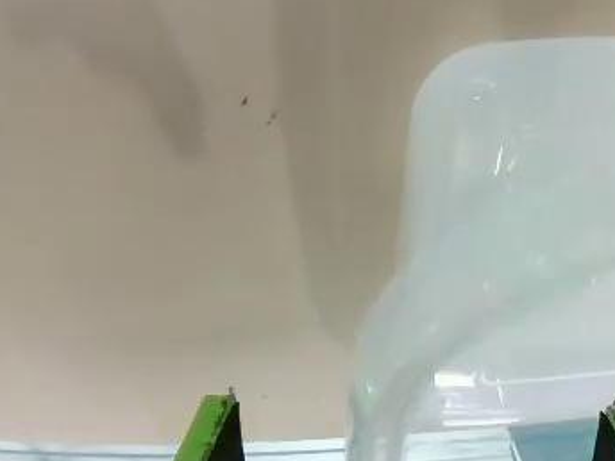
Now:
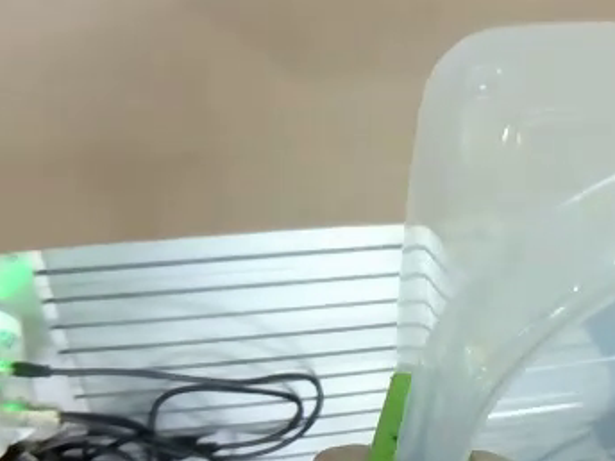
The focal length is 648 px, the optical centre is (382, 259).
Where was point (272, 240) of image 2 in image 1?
hidden
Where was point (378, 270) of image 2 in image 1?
hidden
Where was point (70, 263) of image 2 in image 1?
out of view
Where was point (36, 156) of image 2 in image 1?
out of view
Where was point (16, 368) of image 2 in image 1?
out of view
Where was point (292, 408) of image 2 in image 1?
out of view
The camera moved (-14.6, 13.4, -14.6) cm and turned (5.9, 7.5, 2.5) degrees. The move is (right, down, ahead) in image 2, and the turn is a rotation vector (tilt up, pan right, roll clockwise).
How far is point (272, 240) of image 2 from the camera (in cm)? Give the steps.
In image 1: hidden, so can't triangulate
Depth ≈ 53.9 cm
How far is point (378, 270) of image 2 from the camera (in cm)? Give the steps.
In image 1: hidden, so can't triangulate
Depth ≈ 58.4 cm
